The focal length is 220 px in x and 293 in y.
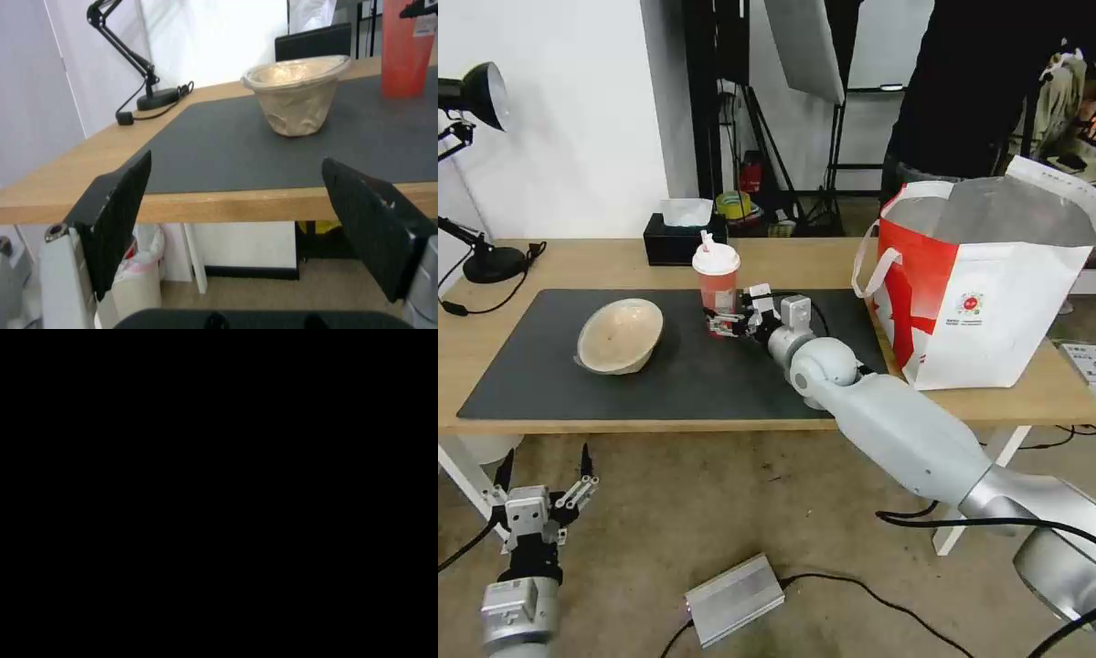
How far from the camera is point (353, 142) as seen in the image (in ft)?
0.897

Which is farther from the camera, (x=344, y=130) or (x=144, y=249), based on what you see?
(x=144, y=249)

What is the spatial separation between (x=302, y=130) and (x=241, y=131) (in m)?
0.108

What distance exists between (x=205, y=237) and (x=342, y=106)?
3.017ft

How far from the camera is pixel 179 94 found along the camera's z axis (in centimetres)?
75.0

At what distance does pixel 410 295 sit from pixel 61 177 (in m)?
0.466

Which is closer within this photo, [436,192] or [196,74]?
[436,192]

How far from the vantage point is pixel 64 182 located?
36.9 cm

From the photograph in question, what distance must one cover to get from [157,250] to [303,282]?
28.44 inches

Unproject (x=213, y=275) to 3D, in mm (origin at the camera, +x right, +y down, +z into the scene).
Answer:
(-27, 458, 1231)

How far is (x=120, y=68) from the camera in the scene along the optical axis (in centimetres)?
94.0

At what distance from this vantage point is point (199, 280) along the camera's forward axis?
1167 mm

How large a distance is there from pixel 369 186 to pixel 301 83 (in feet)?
0.550

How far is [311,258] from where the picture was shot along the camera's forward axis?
1185mm

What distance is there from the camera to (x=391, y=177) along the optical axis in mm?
209

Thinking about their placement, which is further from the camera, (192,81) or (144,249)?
(144,249)

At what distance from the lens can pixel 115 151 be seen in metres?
0.436

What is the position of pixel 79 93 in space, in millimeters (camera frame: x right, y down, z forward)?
(-649, -256, 1030)

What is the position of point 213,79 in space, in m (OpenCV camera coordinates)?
(-0.020, -0.251, 0.854)

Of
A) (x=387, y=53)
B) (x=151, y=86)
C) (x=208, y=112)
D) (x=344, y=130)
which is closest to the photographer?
(x=344, y=130)

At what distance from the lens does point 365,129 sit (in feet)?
0.972

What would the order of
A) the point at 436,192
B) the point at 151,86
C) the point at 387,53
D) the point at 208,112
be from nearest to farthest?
the point at 436,192, the point at 387,53, the point at 208,112, the point at 151,86

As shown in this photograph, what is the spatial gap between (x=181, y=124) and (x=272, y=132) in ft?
0.728
